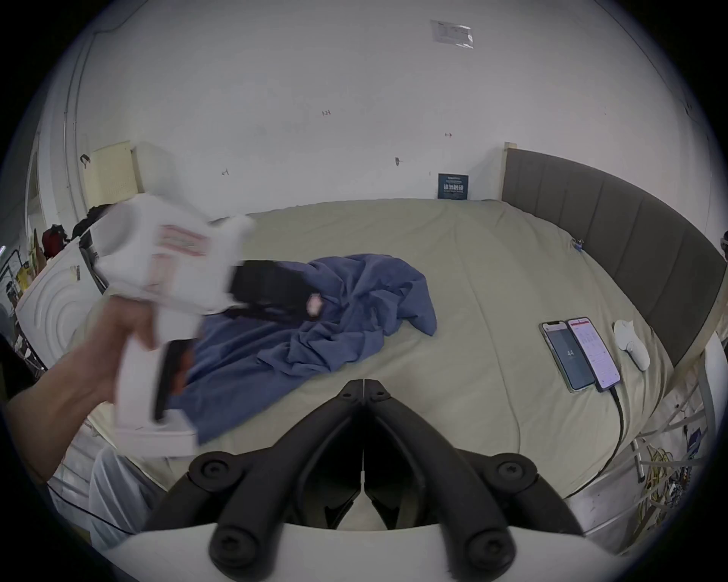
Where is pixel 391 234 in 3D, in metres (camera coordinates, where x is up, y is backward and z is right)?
(0.166, -0.616, 0.080)

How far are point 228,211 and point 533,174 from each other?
5.515ft

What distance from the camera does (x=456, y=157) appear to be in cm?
95.1

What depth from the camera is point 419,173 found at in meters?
1.024

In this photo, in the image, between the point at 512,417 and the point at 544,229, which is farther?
the point at 544,229

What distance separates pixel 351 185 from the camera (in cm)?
107.4

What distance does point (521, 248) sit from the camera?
515 millimetres

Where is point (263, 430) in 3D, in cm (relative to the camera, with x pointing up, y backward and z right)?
(-17.6, -21.6, -12.7)

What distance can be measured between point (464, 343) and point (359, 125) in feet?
3.603

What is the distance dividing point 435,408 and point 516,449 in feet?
0.403

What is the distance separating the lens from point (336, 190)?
1.092 metres

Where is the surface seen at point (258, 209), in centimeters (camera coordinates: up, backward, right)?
(49.4, -114.6, -64.2)

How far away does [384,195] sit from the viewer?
1108mm

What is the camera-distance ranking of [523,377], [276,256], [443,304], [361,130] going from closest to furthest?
[523,377]
[443,304]
[276,256]
[361,130]

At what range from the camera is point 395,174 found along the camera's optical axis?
1036 mm

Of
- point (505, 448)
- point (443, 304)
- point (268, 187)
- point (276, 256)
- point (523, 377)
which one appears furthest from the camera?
point (268, 187)

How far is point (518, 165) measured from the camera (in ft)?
2.463

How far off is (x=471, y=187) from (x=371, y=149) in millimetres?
598

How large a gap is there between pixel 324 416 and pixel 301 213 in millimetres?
950

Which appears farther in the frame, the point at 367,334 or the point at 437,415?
the point at 367,334

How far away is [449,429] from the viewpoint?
0.684 ft

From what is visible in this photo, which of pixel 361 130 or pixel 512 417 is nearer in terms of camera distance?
pixel 512 417

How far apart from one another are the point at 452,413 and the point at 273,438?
22.3 cm
